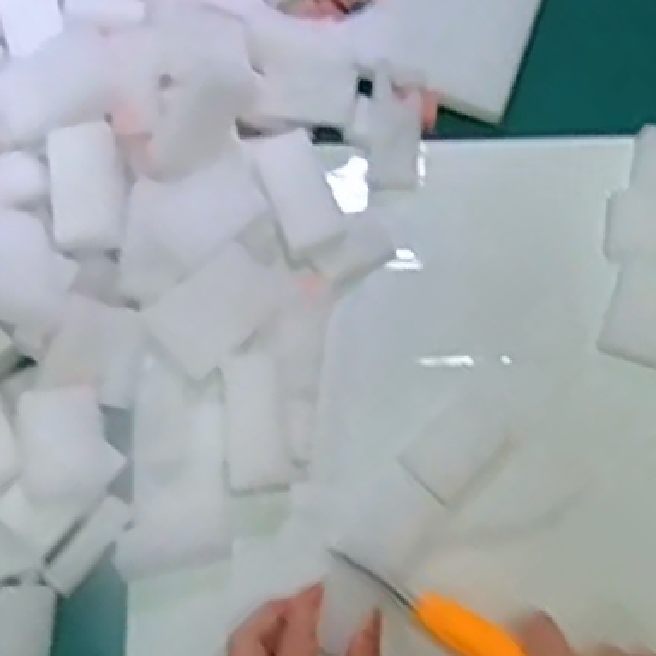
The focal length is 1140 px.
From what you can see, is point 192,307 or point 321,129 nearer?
point 192,307

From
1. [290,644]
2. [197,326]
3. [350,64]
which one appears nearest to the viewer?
[290,644]

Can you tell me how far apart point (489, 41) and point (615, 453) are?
0.238m

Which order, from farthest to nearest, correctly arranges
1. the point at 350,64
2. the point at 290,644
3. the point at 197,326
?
the point at 350,64
the point at 197,326
the point at 290,644

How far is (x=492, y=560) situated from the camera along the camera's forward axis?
0.531 meters

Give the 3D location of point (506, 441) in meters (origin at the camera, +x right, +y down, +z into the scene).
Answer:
(0.087, 0.055, 0.555)

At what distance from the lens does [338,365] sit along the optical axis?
552 millimetres

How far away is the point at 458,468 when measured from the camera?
0.547 meters

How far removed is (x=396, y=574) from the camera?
1.697 feet

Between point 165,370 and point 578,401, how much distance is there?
203 millimetres

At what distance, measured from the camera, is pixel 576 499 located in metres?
0.548

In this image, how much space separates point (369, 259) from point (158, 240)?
0.105 m

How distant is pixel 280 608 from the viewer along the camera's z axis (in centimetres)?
50.5

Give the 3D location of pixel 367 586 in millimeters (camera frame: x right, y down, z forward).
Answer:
(18, 117, 517)

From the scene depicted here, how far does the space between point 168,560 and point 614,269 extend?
0.872 ft

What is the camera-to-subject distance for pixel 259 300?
21.52 inches

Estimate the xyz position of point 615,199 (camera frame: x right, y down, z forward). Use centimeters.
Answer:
(15.1, -6.7, 59.6)

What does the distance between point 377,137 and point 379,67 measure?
37 millimetres

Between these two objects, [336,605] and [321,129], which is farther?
[321,129]

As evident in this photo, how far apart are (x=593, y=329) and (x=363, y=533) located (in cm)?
15.7

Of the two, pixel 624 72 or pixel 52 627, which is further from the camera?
pixel 624 72

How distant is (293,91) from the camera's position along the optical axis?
1.962 feet

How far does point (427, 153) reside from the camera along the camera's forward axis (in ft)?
1.981
